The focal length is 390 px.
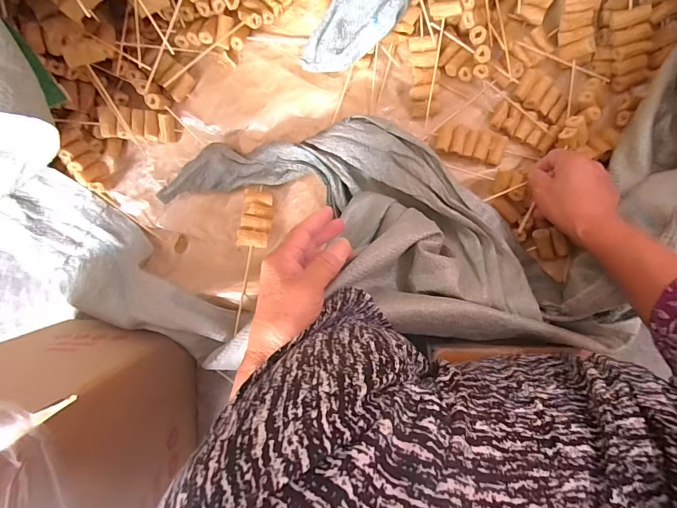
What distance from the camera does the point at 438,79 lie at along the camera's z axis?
1.681 feet

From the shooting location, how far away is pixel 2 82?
1.142 feet

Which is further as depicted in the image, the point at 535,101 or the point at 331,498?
the point at 535,101

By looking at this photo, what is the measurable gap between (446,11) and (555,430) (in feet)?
1.534

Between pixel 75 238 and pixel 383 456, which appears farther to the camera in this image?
pixel 75 238

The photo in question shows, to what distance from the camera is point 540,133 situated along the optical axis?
499mm

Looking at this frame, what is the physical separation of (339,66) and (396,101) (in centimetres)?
8.9

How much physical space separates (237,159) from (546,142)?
414 millimetres

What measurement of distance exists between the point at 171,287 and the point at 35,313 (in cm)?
32.6

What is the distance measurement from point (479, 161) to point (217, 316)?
1.308ft

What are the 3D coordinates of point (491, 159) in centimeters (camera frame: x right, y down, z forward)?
(21.0, -12.8, 52.0)

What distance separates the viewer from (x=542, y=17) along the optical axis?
48.8 centimetres

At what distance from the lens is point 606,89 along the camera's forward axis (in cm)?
49.1

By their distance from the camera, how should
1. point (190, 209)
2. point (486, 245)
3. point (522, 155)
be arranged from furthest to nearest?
point (190, 209), point (522, 155), point (486, 245)

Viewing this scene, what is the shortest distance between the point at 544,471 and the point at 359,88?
49.6cm

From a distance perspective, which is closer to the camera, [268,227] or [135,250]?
[268,227]

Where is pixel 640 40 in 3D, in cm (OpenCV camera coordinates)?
(36.4, -25.7, 44.6)

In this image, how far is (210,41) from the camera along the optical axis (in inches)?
20.89

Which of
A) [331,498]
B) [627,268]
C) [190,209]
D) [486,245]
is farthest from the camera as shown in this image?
[190,209]

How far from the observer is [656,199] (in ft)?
1.295

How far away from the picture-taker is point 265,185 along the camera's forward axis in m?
0.554

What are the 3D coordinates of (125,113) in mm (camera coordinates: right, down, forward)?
(-287, -191, 562)

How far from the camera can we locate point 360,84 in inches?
21.25
